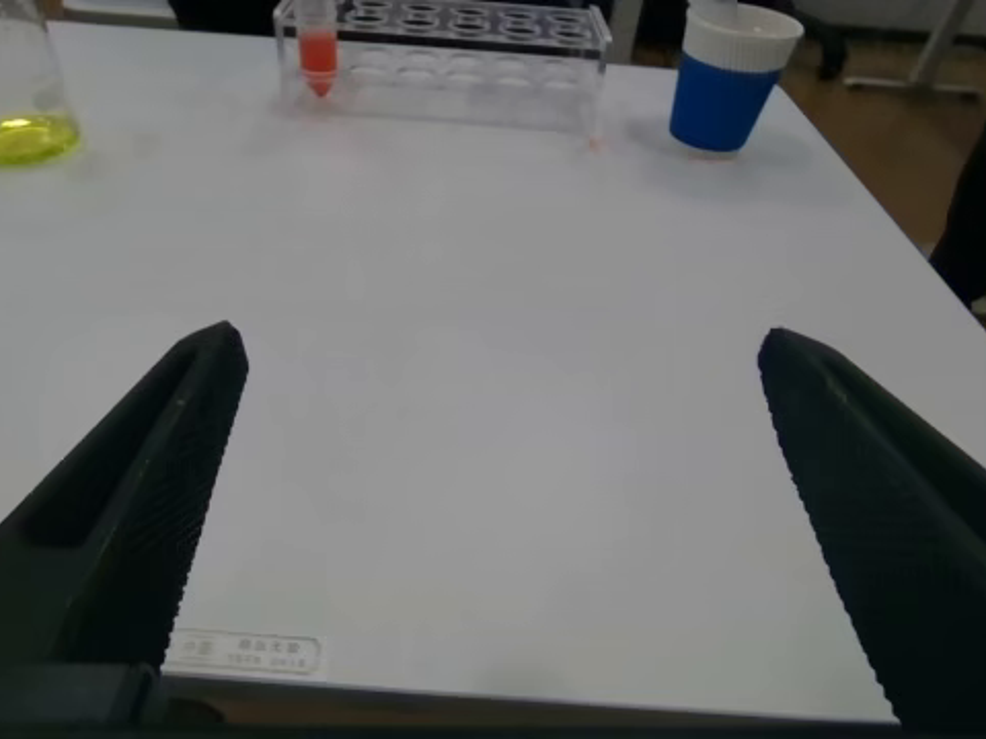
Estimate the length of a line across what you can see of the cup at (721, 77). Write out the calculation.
True size ≈ 6.4 cm
Edges: (680, 71), (773, 85)
Size in the image = √((773 - 680)² + (85 - 71)²) = 94 px
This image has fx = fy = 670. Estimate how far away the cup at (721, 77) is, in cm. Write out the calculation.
Distance from the camera = focal length · true size / size in the image = 670 · 6.4 / 94 = 45.6 cm
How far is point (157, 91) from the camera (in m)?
0.52
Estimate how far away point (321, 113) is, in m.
0.51
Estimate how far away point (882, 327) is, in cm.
36.4
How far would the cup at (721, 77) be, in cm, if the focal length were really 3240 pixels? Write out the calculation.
Distance from the camera = focal length · true size / size in the image = 3240 · 6.4 / 94 = 220.6 cm
